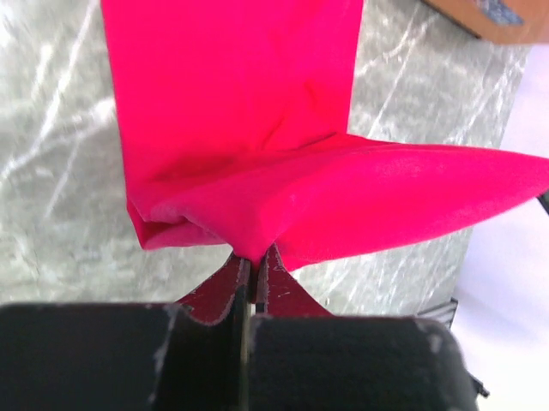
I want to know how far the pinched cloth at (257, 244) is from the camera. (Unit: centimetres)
approx. 13.2 centimetres

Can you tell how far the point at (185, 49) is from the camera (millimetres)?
approx. 240 millimetres

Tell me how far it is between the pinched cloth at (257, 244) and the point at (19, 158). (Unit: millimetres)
approx. 171 millimetres

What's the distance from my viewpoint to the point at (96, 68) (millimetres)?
approx. 215 millimetres

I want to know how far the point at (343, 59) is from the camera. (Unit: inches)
approx. 13.2 inches

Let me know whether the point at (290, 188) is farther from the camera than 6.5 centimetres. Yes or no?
yes

